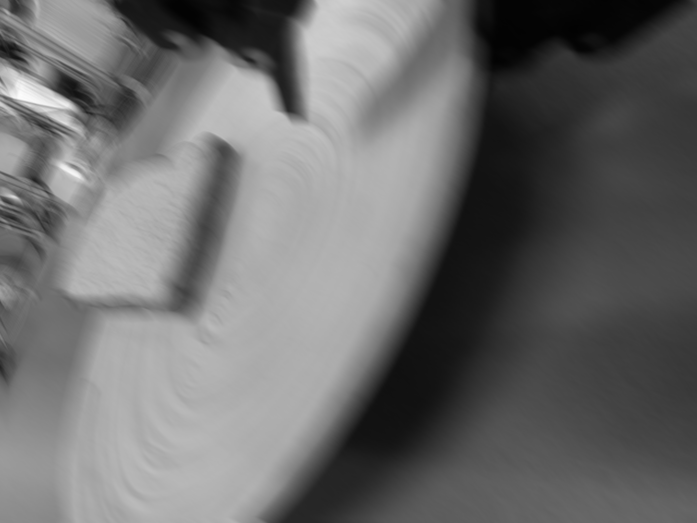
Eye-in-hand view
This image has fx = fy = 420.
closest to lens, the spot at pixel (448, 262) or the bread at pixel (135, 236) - the spot at pixel (448, 262)
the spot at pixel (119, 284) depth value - 25.8 cm
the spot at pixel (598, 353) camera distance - 9.4 cm
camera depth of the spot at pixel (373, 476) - 12.5 cm
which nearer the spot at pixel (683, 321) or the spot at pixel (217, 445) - the spot at pixel (683, 321)
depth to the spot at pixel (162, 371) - 22.4 cm
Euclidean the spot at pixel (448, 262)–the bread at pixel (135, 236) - 21.7 cm
